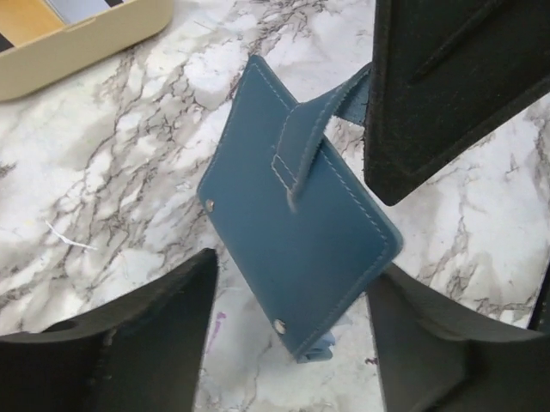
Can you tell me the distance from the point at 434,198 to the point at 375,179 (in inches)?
8.62

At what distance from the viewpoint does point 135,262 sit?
0.845 ft

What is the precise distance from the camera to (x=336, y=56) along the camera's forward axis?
0.359 m

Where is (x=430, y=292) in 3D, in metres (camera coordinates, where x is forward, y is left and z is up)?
(0.095, -0.041, -0.023)

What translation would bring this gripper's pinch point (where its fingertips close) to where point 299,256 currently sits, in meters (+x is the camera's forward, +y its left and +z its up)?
(-0.012, -0.003, 0.002)

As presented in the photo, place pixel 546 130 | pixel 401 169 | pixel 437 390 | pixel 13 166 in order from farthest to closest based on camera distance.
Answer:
pixel 546 130
pixel 13 166
pixel 401 169
pixel 437 390

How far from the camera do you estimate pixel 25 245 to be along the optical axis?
255 millimetres

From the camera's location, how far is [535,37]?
81 millimetres

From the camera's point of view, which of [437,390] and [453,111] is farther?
[453,111]

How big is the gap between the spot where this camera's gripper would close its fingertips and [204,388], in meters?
0.132

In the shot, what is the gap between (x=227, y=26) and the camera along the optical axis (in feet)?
1.175

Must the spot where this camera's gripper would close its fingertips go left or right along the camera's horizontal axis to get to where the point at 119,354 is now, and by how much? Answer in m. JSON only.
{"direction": "left", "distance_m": 0.036}

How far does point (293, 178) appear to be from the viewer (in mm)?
130

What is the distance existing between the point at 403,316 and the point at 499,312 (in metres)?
0.234

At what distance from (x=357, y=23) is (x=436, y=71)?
13.04 inches

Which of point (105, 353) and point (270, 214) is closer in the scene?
point (105, 353)

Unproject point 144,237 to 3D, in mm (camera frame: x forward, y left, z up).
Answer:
(265, 89, -22)

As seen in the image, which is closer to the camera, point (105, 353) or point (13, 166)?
point (105, 353)

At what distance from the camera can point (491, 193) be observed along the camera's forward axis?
0.314 meters

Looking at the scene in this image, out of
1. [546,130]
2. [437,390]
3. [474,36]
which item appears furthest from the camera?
[546,130]

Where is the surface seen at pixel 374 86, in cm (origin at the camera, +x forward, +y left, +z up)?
(10.0, -2.7, 3.3)

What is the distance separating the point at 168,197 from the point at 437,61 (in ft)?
0.736

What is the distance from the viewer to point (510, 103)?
87mm

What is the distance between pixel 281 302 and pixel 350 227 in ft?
0.175

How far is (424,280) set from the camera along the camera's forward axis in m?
0.274

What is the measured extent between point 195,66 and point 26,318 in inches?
8.98

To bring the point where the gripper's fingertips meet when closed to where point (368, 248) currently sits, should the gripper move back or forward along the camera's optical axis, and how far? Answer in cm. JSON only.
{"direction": "back", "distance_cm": 3.8}
